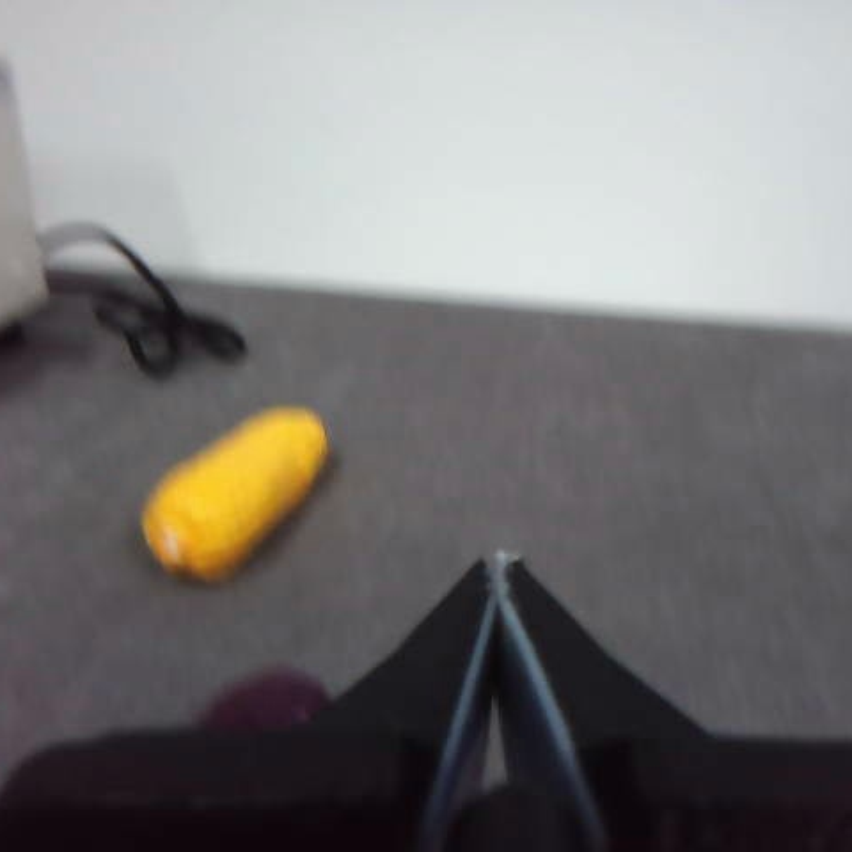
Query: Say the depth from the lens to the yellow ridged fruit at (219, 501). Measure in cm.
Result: It's roughly 35.3 cm from the lens.
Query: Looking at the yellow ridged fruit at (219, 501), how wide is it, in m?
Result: Around 0.048 m across.
